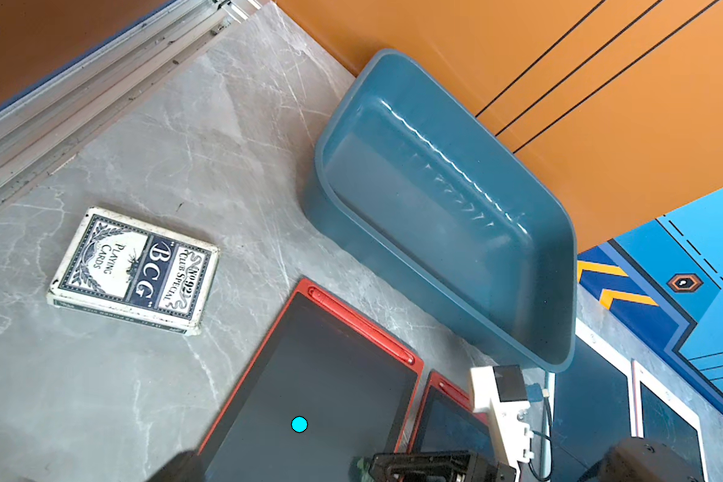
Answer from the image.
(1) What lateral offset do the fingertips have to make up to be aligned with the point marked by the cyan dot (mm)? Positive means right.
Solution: -83
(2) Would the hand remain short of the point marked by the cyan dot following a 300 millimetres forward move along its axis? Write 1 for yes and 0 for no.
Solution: 0
